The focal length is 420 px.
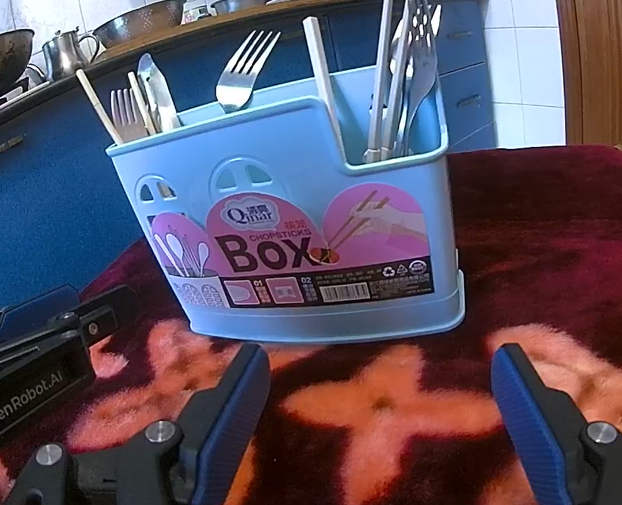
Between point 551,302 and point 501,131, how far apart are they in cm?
149.0

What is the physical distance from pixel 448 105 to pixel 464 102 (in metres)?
0.108

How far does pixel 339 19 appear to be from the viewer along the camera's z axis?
0.861 meters

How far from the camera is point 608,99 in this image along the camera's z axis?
106.9 centimetres

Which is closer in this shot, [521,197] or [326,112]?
[326,112]

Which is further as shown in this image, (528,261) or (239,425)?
(528,261)

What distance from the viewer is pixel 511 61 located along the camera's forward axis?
128.7cm

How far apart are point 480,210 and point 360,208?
0.587ft

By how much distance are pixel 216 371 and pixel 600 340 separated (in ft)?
0.716

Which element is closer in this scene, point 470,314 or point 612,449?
point 612,449

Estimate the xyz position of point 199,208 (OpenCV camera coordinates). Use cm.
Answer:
(-6.0, -2.3, 21.8)

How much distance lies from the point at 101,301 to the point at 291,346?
0.115m

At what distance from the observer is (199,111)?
260mm

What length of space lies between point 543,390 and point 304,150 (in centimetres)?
14.1

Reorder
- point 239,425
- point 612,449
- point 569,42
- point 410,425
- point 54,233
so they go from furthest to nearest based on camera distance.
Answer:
1. point 569,42
2. point 54,233
3. point 410,425
4. point 239,425
5. point 612,449

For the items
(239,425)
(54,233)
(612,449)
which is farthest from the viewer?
(54,233)

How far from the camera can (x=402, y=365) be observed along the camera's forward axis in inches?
8.05

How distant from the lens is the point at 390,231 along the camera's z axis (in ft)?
0.655

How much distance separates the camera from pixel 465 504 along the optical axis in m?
0.128

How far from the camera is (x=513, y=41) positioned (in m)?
1.238

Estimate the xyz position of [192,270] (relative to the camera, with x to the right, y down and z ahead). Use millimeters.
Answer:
(-73, 11, 248)

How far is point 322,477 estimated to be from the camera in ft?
0.519

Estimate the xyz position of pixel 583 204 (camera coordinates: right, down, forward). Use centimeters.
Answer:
(22.5, -4.0, 29.2)
